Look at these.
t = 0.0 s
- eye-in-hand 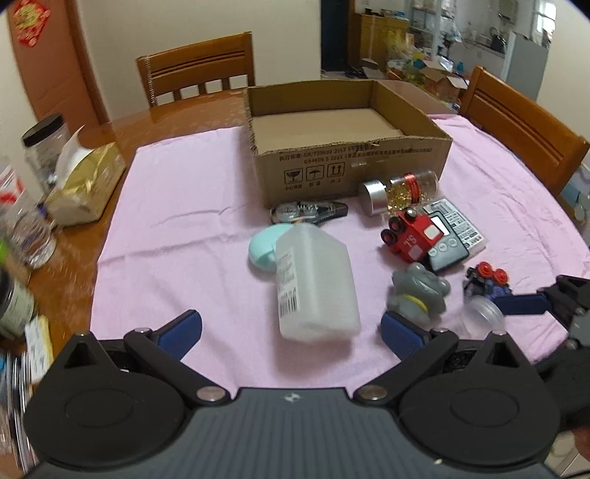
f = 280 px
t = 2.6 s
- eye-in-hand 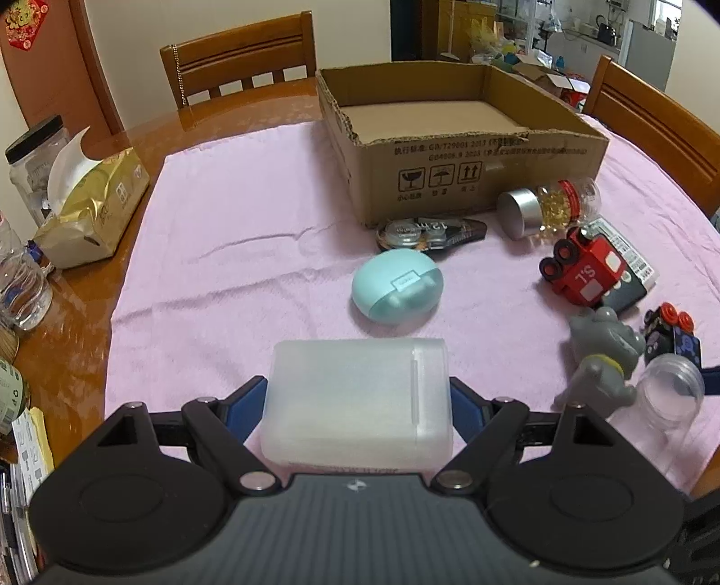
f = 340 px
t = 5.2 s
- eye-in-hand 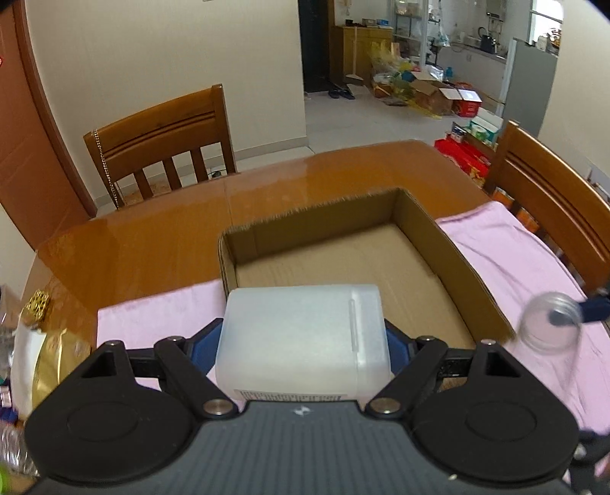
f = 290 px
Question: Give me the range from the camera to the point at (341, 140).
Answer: 2145 millimeters.

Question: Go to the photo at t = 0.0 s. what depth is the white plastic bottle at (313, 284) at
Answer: 189 millimeters.

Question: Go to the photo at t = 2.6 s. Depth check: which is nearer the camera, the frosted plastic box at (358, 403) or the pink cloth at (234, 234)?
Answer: The frosted plastic box.

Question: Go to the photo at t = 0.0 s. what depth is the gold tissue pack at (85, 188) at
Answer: 294 millimeters.

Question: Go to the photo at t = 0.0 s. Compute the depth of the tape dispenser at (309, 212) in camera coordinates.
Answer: 297 millimeters.

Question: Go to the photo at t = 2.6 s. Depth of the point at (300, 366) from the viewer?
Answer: 138 millimeters.

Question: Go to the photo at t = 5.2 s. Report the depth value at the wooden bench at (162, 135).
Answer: 610 millimeters.

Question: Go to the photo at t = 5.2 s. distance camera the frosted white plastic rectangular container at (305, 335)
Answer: 125 millimeters.

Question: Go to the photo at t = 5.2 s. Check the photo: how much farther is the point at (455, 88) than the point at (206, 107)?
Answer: 1819 millimeters.

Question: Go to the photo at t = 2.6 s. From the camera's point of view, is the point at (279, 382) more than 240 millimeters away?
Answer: No.

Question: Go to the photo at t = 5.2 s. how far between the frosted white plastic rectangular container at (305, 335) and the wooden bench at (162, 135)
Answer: 690 millimeters.

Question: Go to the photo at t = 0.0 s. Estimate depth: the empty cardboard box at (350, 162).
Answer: 286 millimeters.

